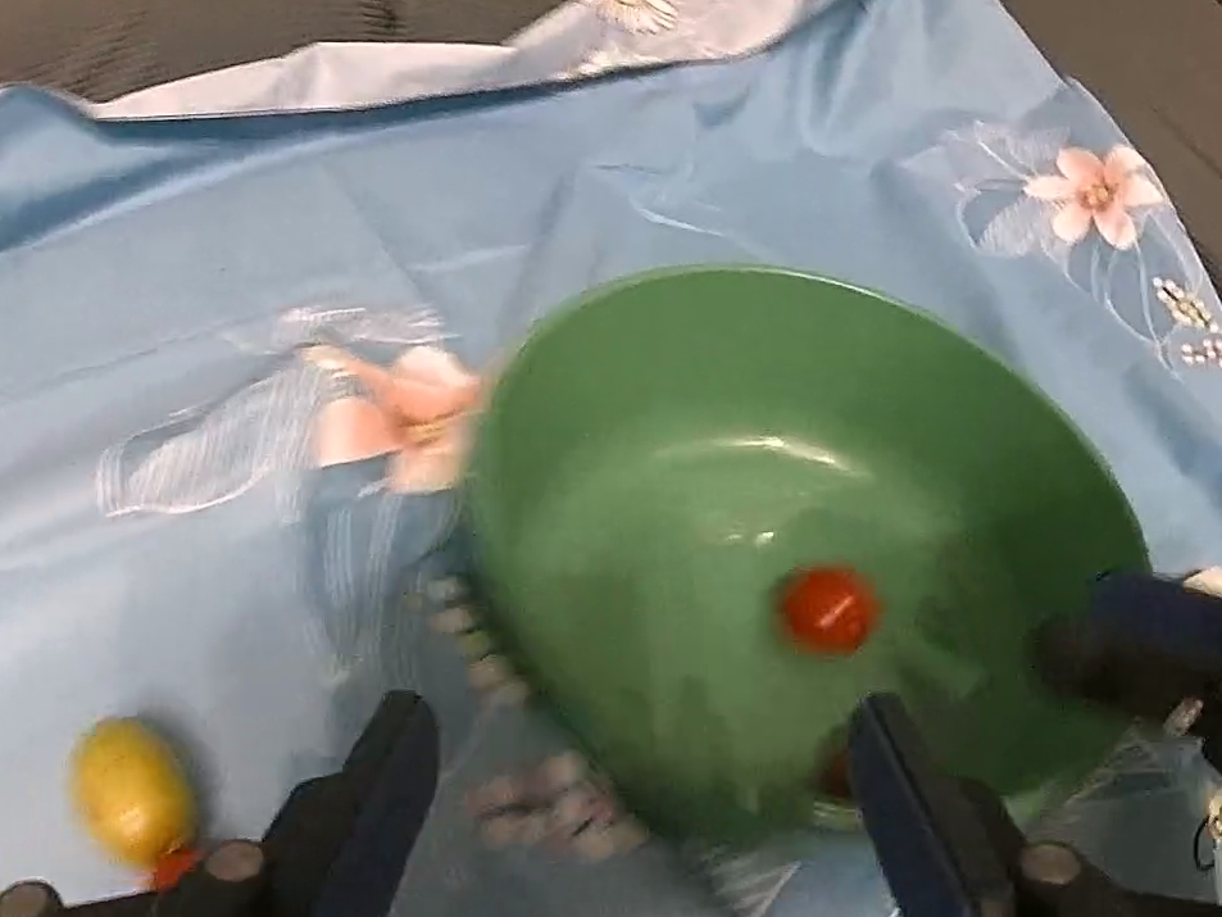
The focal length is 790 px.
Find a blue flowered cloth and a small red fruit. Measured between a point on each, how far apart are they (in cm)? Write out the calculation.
Blue flowered cloth: at (26, 418), depth ≈ 25.3 cm
Small red fruit: at (825, 603), depth ≈ 25.6 cm
Difference in the image plane ≈ 33.0 cm
Depth difference = 25.6 - 25.3 = 0.3 cm
Total distance = √(difference in the image plane² + depth difference²) = √(33.0² + 0.3²) = 33.0 cm
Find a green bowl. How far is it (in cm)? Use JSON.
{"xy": [682, 441], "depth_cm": 29.8}
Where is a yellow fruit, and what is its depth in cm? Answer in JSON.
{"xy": [133, 794], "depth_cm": 16.2}
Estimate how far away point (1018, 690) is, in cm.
24.7
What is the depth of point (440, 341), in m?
0.32
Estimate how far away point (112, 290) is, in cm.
32.3
